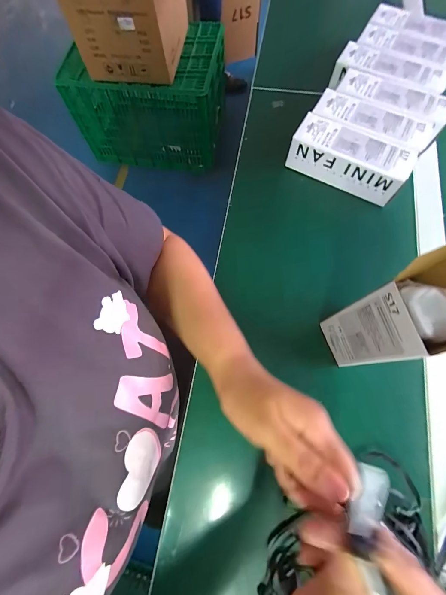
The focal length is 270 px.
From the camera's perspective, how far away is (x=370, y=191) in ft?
1.399

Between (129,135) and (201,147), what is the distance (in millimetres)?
357

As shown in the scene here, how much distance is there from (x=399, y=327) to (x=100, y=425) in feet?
0.798

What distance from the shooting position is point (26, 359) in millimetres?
158

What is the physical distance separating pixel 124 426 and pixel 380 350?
235 millimetres

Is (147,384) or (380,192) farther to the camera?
(380,192)

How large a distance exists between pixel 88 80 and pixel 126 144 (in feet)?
0.919

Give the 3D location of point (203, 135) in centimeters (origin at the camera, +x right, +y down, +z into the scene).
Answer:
(-9.1, -75.2, 124.5)

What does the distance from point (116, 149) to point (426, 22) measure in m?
1.296

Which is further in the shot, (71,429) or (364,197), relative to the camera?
(364,197)

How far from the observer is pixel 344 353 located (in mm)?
336

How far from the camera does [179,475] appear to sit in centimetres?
34.1

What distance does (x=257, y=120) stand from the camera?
0.519m

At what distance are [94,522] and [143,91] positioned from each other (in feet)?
4.496

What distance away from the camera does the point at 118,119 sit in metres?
1.238

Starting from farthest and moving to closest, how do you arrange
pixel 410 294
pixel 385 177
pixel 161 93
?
pixel 161 93, pixel 385 177, pixel 410 294

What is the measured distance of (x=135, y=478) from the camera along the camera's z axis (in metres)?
0.209

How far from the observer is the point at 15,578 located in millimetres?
150

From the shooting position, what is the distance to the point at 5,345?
149 mm

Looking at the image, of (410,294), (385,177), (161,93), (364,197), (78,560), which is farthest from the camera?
(161,93)

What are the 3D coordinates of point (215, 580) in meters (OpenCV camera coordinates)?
(-0.009, 0.349, 0.340)

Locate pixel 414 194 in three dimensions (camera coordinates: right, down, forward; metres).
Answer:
(0.295, -0.159, 0.424)

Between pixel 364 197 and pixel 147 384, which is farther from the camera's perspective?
pixel 364 197
